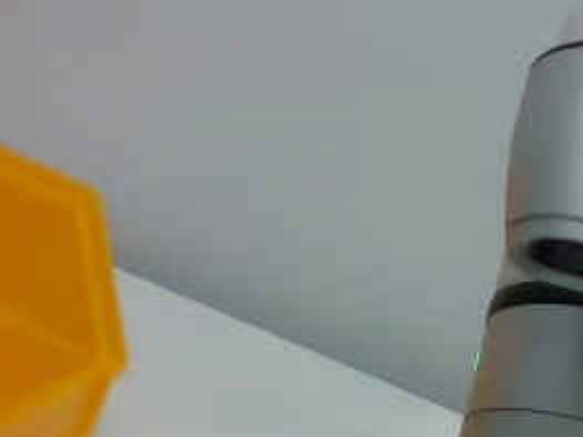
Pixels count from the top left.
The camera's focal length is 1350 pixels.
depth from camera for the surface at 422,407
Answer in centimeters. Just the number. 81.2
Determine whether the surface at 302,65 is located at a distance greater than 100 cm from the camera. no
Checking: how far is the surface at 422,407 from the surface at 89,267? Answer in centimeters. Just the number. 33.6
Which is farther out, the surface at 322,114 or the surface at 83,207? surface at 322,114
Is the surface at 364,234 more distant from the camera than 150 cm? no
What's the camera depth reading for the surface at 21,109? Answer in centimeters. Just the number. 90.6
